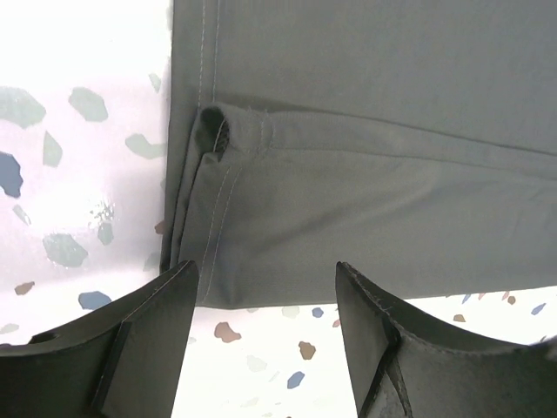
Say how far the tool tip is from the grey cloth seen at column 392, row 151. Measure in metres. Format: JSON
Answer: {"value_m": 0.110}
